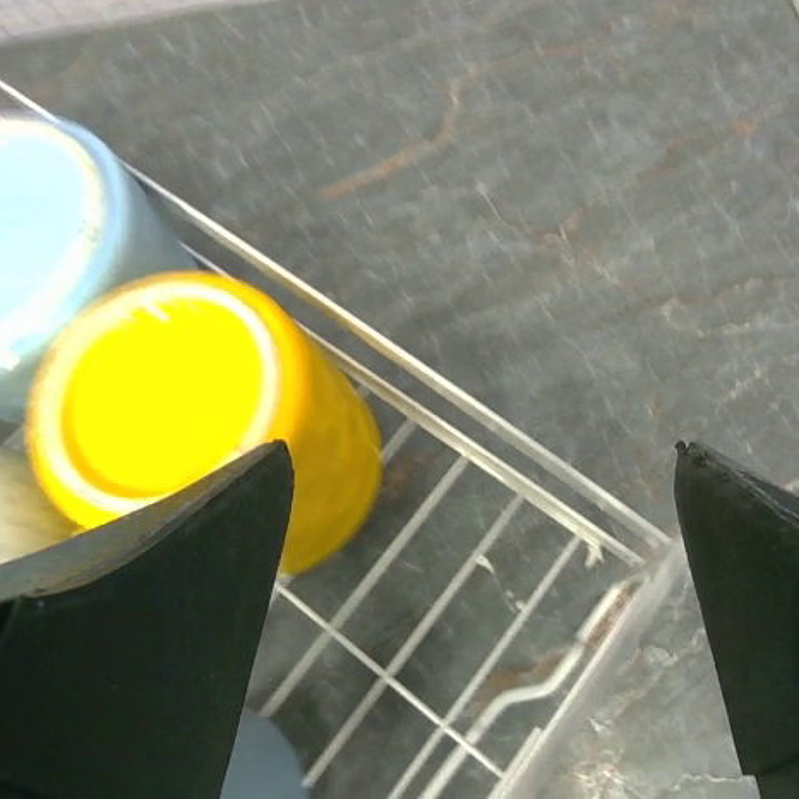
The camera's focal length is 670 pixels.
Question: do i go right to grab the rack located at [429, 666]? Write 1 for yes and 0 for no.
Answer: 0

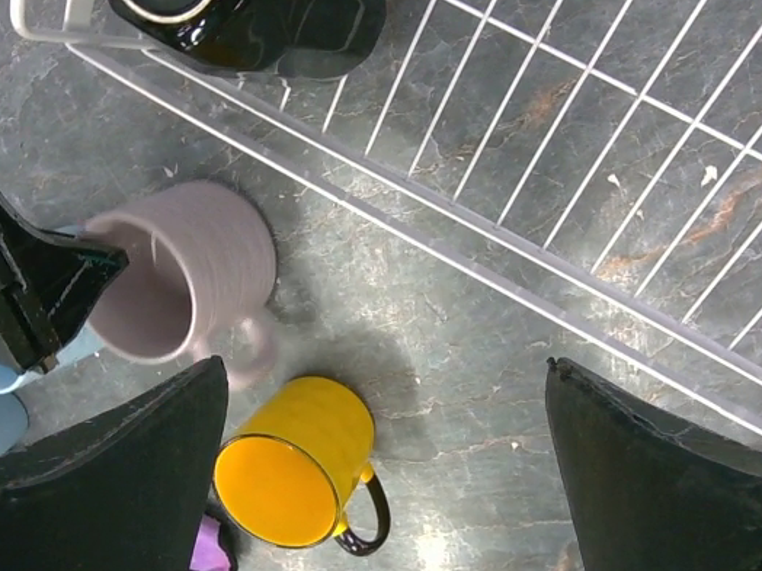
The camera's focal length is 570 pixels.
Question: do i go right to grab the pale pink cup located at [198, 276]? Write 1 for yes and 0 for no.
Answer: 0

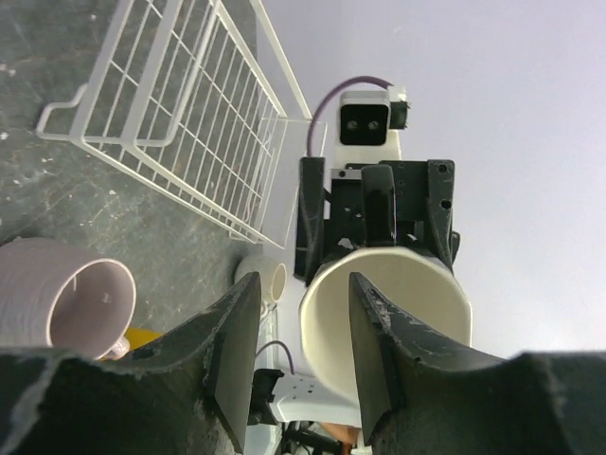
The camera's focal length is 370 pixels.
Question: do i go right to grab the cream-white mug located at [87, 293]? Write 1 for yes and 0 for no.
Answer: 0

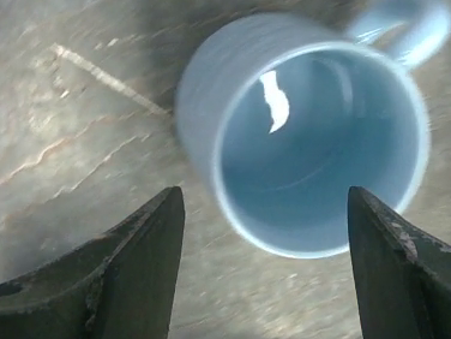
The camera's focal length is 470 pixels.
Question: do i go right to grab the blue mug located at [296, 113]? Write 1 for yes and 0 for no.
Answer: 1

